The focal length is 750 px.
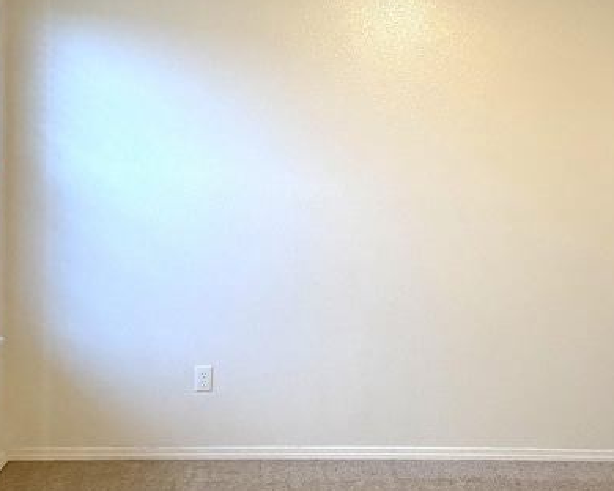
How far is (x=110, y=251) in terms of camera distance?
331 cm

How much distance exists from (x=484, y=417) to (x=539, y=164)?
3.85 ft

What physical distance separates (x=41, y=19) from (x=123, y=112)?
49 centimetres

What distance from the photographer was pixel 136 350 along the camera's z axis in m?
3.36

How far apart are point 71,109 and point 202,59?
0.58 m

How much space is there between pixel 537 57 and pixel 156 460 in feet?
7.91

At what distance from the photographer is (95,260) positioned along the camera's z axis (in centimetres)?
331

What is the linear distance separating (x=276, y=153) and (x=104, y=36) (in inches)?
33.4

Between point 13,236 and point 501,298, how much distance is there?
2105 millimetres

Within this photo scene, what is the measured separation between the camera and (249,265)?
10.9 feet

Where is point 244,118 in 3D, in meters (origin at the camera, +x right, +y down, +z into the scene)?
(-0.26, -0.54, 3.22)

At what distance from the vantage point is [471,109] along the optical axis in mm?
3201

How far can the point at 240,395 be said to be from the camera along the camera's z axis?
3393mm

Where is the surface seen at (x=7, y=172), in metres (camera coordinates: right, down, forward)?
(-1.23, -0.31, 3.24)

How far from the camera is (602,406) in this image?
337 centimetres

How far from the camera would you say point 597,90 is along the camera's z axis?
3.18 meters

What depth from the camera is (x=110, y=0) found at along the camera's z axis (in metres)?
3.16

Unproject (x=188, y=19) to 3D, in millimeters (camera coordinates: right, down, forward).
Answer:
(-492, -944, 3164)
